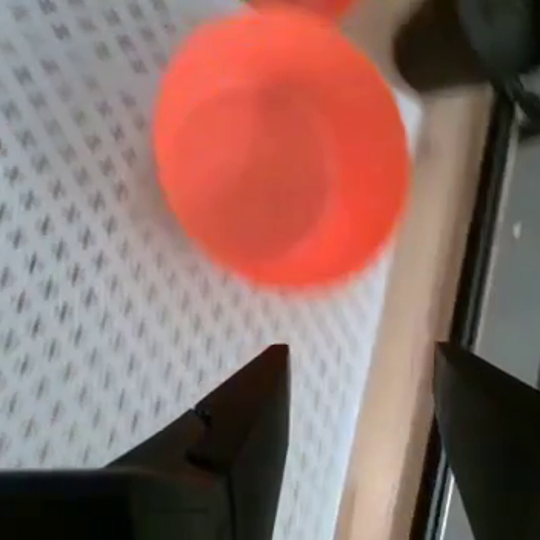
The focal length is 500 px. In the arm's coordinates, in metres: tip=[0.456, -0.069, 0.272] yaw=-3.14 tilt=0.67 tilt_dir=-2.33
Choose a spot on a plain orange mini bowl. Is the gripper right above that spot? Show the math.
Plain orange mini bowl: pixel (282, 153)
Going straight down, the gripper lands at: (198, 344)
Gap right in the image ~ 0.037 m
Gap up in the image ~ 0.097 m
Image right, in the arm's axes = (cos(yaw), sin(yaw)) = (cos(-3.14), sin(-3.14)) = (-1.000, -0.002)
Image up, in the arm's axes = (-sin(yaw), cos(yaw)) = (0.002, -1.000)
Move = gap right * image right + gap up * image up = 0.037 * (-1.000, -0.002) + 0.097 * (0.002, -1.000) = (-0.037, -0.097) m
New position = tip + move = (0.456, -0.069) + (-0.037, -0.097) = (0.419, -0.166) m
Distance to move = sqrt((-0.037)**2 + (-0.097)**2) = 0.104 m
Lined up (within 0.02 m)? 0.104 >= 0.02, so no
